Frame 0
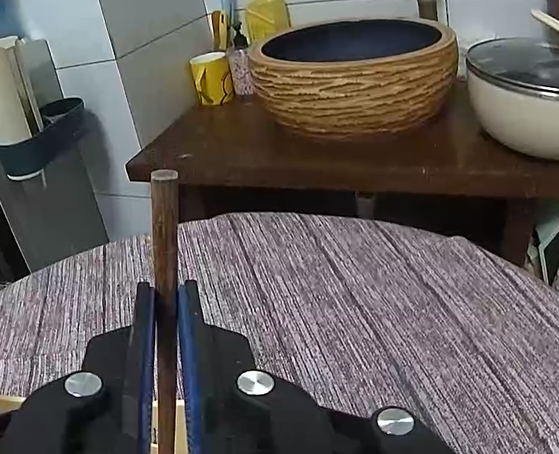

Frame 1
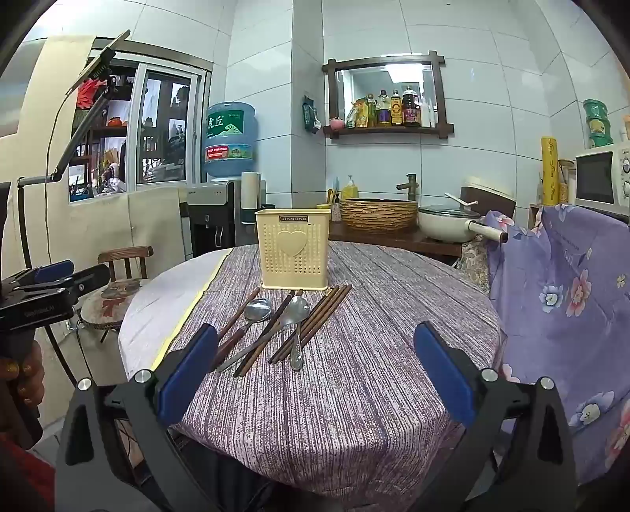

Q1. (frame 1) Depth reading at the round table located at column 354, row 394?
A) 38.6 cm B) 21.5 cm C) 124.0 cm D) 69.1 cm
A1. B

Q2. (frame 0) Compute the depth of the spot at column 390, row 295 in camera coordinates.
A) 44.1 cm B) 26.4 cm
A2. A

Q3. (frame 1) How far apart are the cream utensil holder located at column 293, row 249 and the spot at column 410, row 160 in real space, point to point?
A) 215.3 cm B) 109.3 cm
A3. B

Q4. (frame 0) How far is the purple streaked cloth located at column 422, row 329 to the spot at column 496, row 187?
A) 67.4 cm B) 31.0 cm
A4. B

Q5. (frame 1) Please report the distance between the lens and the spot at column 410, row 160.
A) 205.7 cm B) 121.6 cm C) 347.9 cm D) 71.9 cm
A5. B

